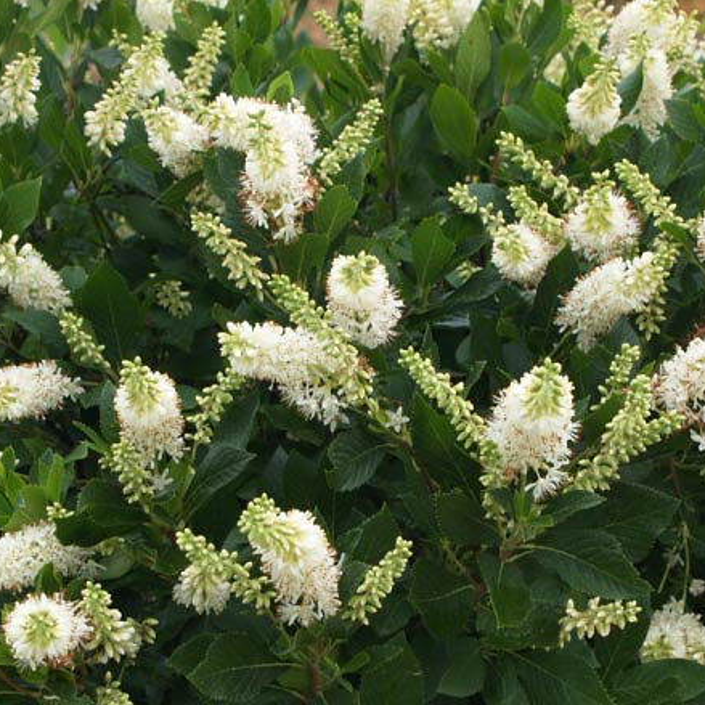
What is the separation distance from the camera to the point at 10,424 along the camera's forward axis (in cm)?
223

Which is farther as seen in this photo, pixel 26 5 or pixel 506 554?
pixel 26 5

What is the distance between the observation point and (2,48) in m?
2.48

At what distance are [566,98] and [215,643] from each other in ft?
3.41

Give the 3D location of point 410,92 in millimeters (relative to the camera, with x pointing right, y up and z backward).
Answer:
(84, 387, -2637)

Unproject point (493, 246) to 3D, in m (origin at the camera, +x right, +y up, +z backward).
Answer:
(0.17, 0.13, -2.18)

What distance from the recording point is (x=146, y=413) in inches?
75.0

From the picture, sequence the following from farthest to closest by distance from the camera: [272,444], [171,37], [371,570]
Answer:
1. [171,37]
2. [272,444]
3. [371,570]

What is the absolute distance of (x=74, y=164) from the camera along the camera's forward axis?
7.93 feet

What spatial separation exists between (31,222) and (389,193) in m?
0.54

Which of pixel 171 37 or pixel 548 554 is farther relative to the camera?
pixel 171 37

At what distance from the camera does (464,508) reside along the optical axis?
6.42 feet

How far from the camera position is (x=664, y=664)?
2.11 meters

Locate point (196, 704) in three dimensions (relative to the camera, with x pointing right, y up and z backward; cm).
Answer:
(-19, -43, -209)

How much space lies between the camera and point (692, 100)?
8.52 feet

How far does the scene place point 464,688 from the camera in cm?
200

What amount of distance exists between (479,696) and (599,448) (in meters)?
0.45

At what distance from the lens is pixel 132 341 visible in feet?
7.31

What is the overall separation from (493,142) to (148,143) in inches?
19.5

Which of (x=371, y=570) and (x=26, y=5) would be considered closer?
(x=371, y=570)

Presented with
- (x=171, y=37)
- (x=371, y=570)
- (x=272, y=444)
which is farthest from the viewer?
(x=171, y=37)

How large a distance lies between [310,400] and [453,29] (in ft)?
2.90

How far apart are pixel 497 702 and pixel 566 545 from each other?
0.21 metres
